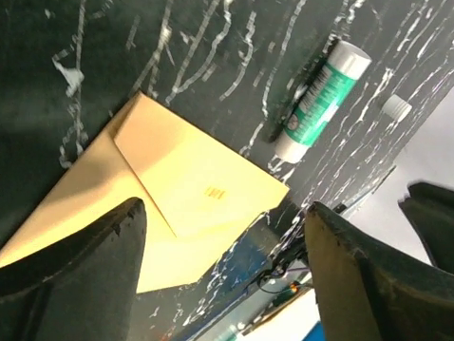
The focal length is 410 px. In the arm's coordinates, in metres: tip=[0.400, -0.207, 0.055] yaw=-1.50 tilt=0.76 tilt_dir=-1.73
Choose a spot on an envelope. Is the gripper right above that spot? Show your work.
Envelope: at (152, 160)
Spot straight below the gripper: (164, 143)
Error right in the image ~ -0.006 m
Error up in the image ~ -0.006 m
Image right, in the arm's axes = (cos(yaw), sin(yaw)) = (cos(-1.50), sin(-1.50)) = (0.071, -0.997)
Image up, in the arm's axes = (-sin(yaw), cos(yaw)) = (0.997, 0.071)
Move = error right * image right + error up * image up = -0.006 * (0.071, -0.997) + (-0.006) * (0.997, 0.071) = (-0.006, 0.006) m
Target = tip + move = (0.400, -0.207) + (-0.006, 0.006) = (0.394, -0.201) m
Distance to move = sqrt((-0.006)**2 + 0.006**2) = 0.008 m
Lined up (within 0.02 m)? 0.008 < 0.02, so yes
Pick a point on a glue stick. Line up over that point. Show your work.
Glue stick: at (348, 61)
Spot straight below the gripper: (164, 143)
Error right in the image ~ 0.107 m
Error up in the image ~ -0.020 m (measured in the arm's xy plane; from this camera angle, the point appears above the landing spot)
Image right, in the arm's axes = (cos(yaw), sin(yaw)) = (cos(-1.50), sin(-1.50)) = (0.071, -0.997)
Image up, in the arm's axes = (-sin(yaw), cos(yaw)) = (0.997, 0.071)
Move = error right * image right + error up * image up = 0.107 * (0.071, -0.997) + (-0.020) * (0.997, 0.071) = (-0.012, -0.108) m
Target = tip + move = (0.400, -0.207) + (-0.012, -0.108) = (0.388, -0.315) m
Distance to move = sqrt((-0.012)**2 + (-0.108)**2) = 0.109 m
Lined up before the move (within 0.02 m)? 0.109 >= 0.02, so no
